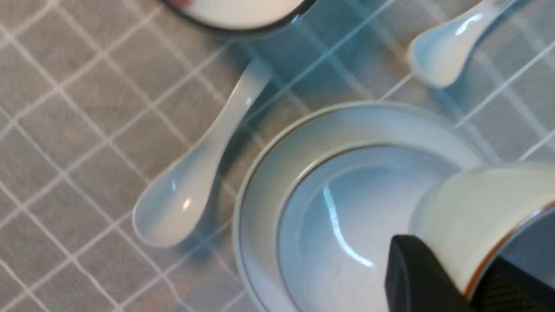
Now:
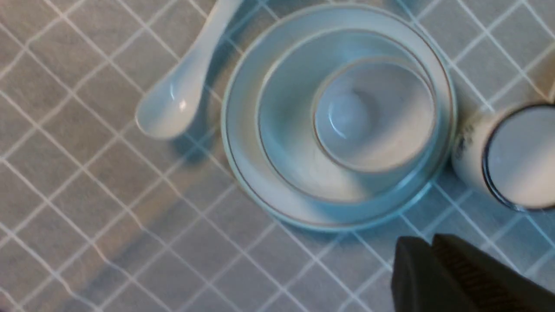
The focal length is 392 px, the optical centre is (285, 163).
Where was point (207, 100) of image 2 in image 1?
[218, 193]
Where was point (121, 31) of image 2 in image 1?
[124, 109]
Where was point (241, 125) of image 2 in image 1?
[253, 226]
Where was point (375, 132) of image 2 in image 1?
hidden
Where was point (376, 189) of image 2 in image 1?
out of view
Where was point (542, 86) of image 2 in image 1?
out of view
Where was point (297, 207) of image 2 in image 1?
out of view
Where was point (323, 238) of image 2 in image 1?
out of view
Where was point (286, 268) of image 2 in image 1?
out of view
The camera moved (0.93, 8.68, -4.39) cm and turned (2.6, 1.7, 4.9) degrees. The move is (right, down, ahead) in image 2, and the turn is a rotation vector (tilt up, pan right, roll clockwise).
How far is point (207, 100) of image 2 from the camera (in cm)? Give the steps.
Match in image 1: (218, 193)
Lens distortion: small
Corrected for the turn = (218, 193) rotated by (-2.6, -1.7, -4.9) degrees = (209, 217)
Parallax in y = 217 − 100 = 117 px
Pixels from centre = 217 − 163 = 54 px
Depth = (focal length × move down − pixels from centre × move ahead) / parallax = (392 × 8.68 − 54 × (-4.39)) / 117 = (3402.56 − (-237.06)) / 117 = 3639.62 / 117 = 31.1 cm
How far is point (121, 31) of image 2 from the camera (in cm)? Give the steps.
Match in image 1: (124, 109)
Lens distortion: small
Corrected for the turn = (124, 109) rotated by (-2.6, -1.7, -4.9) degrees = (108, 141)
Parallax in y = 141 − 31 = 110 px
Pixels from centre = 141 − 163 = -22 px
Depth = (focal length × move down − pixels from centre × move ahead) / parallax = (392 × 8.68 − (-22) × (-4.39)) / 110 = (3402.56 − 96.58) / 110 = 3305.98 / 110 = 30.1 cm
